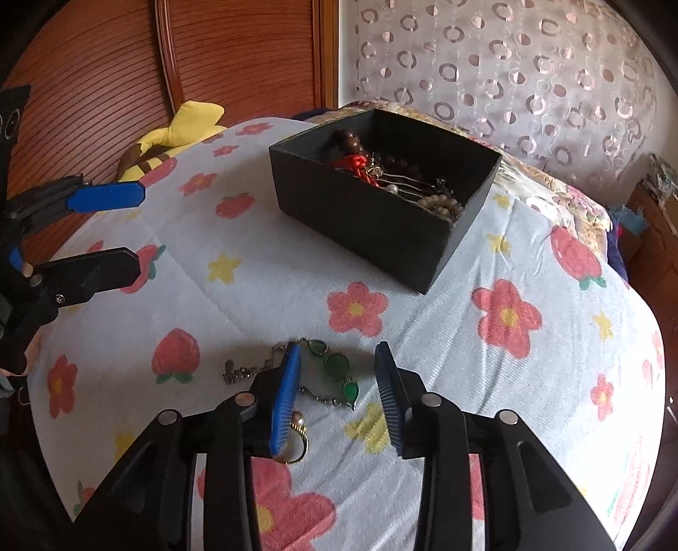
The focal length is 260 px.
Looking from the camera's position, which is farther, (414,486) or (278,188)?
(278,188)

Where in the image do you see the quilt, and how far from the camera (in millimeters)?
[271, 297], 152 millimeters

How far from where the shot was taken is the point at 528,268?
6.49 inches

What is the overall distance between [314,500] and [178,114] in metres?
0.723

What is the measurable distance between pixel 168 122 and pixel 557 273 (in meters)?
0.994

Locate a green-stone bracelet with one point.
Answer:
(335,373)

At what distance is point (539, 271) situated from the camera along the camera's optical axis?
0.536 feet

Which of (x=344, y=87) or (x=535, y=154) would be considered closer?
(x=535, y=154)

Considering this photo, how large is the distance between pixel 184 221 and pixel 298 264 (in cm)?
12.3

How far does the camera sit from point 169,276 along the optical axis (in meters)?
0.162

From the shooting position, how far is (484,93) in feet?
3.957

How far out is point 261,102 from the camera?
2.689 ft

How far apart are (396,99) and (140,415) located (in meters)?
2.239

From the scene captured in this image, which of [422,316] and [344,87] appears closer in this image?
[422,316]

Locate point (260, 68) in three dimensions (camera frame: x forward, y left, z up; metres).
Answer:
(0.706, 0.297, 0.831)

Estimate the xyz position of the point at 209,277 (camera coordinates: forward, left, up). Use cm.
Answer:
(16.1, 8.7, 0.5)

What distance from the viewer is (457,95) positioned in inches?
52.77

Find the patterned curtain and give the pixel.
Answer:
(509, 72)

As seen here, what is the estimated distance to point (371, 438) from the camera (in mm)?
105

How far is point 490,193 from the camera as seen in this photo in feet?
0.733
